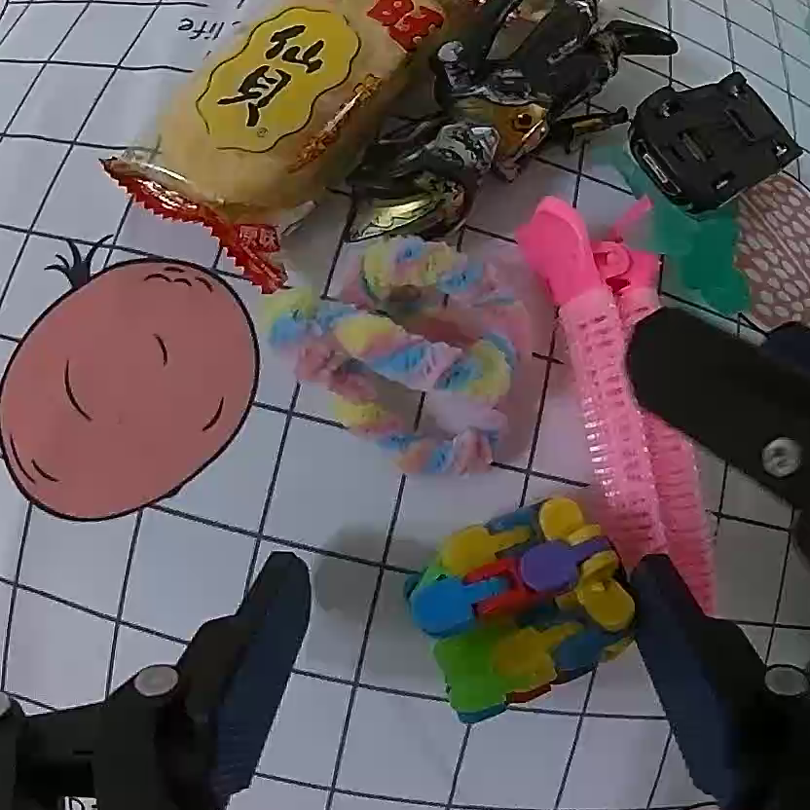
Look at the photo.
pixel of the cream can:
Not in frame
